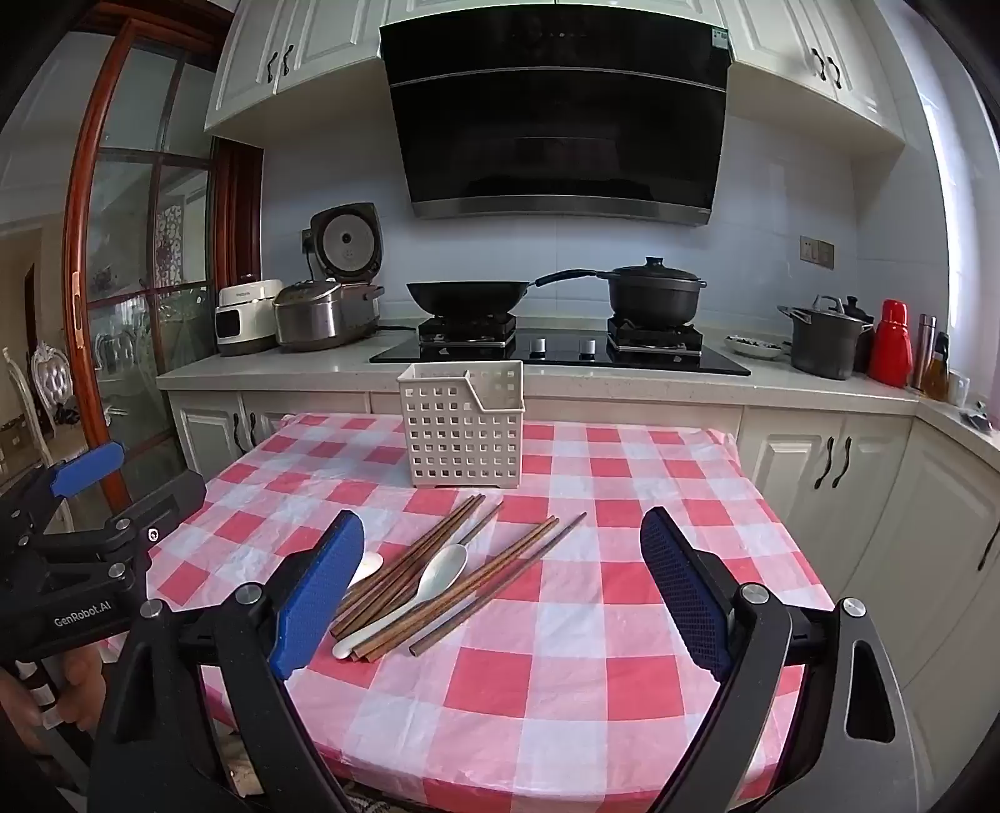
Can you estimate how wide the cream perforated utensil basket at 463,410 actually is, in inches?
5.6
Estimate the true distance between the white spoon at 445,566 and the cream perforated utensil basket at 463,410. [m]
0.185
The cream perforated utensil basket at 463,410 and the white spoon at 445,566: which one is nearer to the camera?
white spoon
